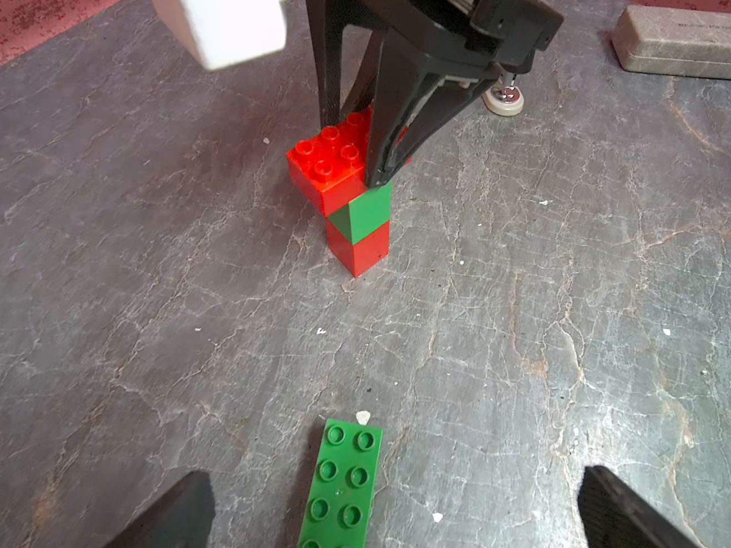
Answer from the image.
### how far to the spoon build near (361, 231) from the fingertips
16.1 cm

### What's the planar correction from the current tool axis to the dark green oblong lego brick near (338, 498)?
left by 2.9 cm, down by 9.0 cm

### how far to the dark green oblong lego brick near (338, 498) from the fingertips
11.0 cm

